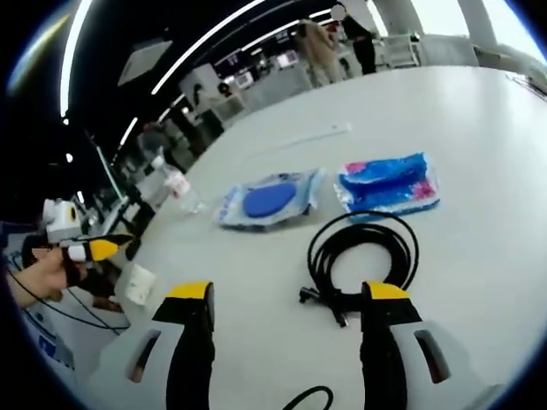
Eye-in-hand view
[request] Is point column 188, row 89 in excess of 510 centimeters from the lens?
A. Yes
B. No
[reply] B.
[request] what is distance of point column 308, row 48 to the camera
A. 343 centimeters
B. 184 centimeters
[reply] B.
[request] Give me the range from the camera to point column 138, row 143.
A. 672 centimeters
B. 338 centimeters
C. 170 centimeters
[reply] B.
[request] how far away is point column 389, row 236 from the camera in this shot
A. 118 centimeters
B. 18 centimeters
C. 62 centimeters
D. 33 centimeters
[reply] B.
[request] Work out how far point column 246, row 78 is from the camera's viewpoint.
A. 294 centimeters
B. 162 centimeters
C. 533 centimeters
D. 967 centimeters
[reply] A.
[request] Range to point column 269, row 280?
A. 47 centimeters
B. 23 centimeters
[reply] B.
